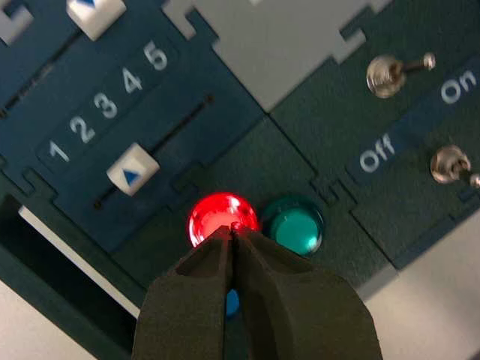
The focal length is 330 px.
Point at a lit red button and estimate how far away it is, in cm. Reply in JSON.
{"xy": [219, 214], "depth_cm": 14.7}
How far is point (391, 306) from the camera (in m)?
0.269
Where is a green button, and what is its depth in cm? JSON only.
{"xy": [293, 226], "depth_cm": 14.7}
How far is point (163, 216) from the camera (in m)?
0.150
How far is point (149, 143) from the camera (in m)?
0.142
